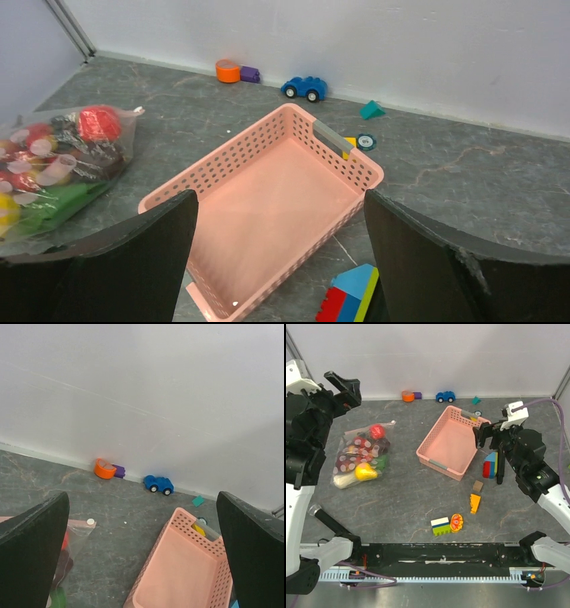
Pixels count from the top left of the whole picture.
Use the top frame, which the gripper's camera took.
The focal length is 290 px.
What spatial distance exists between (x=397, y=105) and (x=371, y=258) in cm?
33.3

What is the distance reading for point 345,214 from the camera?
381 millimetres

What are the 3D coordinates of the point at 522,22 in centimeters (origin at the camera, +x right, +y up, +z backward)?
(35.7, 20.8, -43.0)

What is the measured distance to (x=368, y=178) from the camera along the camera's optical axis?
0.44 meters

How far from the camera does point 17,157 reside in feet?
1.42

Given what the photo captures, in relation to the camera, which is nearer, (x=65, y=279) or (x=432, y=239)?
(x=65, y=279)

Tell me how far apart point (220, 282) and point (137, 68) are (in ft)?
1.91

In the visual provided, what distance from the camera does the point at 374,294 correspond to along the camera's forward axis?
36.9 centimetres

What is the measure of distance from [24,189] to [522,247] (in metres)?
0.73

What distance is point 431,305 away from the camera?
0.08 m

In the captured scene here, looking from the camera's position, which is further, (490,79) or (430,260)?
(490,79)

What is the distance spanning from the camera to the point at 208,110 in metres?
0.62

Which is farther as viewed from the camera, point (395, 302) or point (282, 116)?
point (282, 116)

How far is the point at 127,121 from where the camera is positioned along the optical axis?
527 millimetres

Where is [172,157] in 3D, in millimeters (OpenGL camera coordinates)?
(-210, 8, -552)

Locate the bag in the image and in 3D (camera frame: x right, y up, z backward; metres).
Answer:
(60,161), at (-0.351, 0.001, -0.454)

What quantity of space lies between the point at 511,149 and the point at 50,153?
30.74 inches

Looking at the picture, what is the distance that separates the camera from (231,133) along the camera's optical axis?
58.2 centimetres
